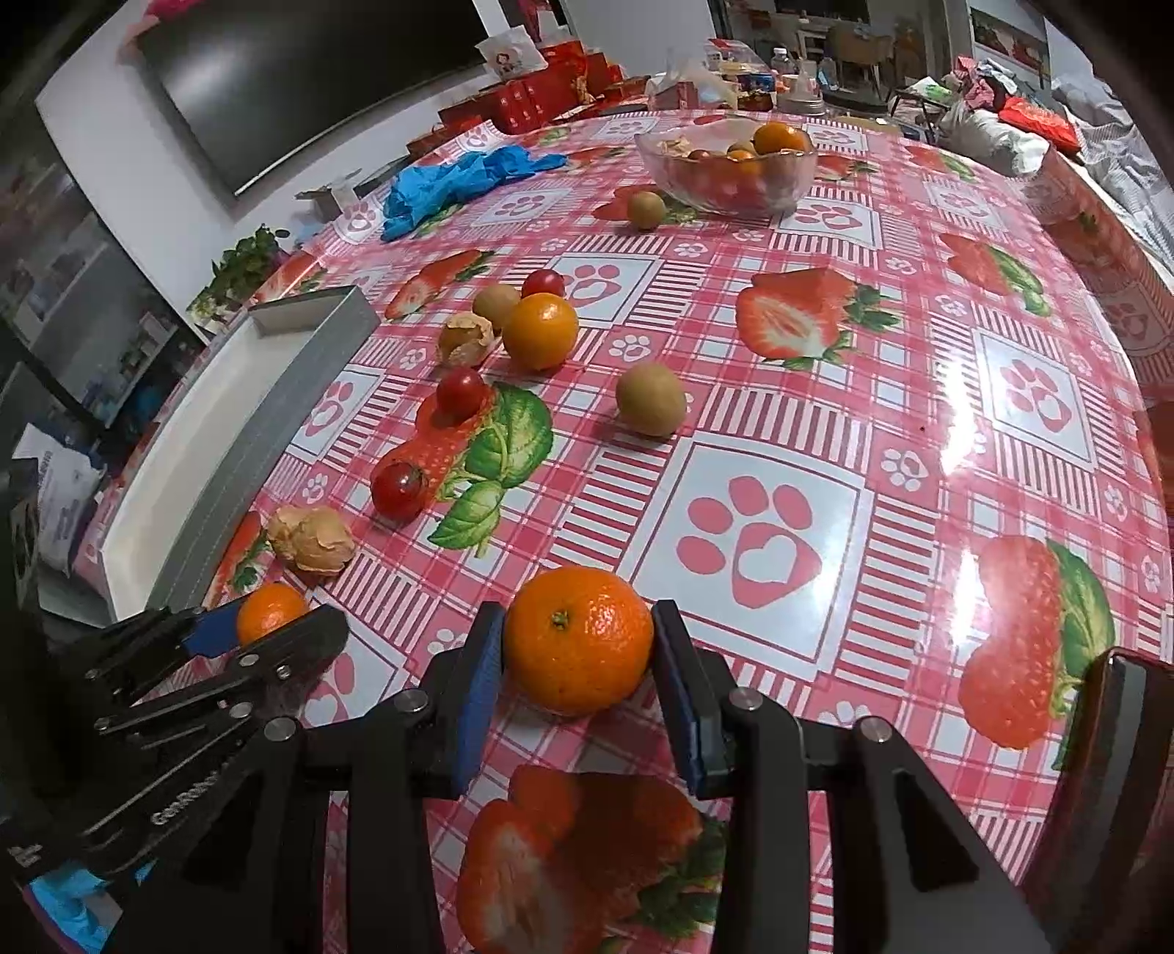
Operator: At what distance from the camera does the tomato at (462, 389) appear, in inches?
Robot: approximately 7.6 in
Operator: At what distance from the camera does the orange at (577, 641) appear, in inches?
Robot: approximately 3.8 in
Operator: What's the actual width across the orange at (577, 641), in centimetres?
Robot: approximately 3.5 cm
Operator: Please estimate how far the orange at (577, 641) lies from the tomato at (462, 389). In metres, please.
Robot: approximately 0.135 m
